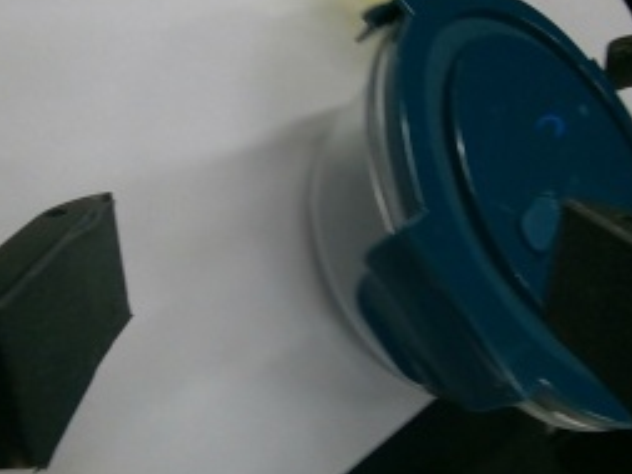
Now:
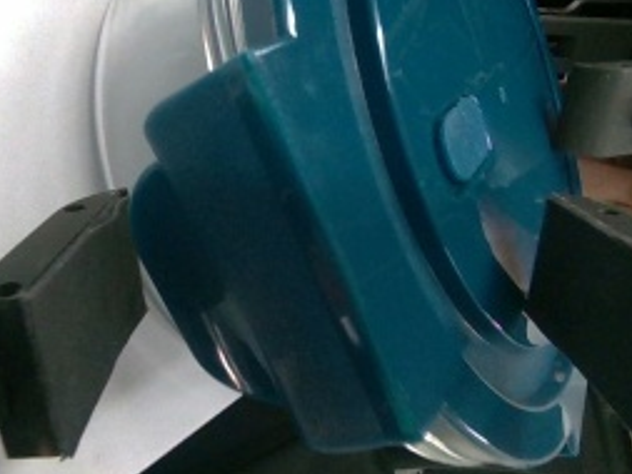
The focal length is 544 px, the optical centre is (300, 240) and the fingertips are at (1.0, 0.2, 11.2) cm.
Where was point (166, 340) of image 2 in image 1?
[378, 372]
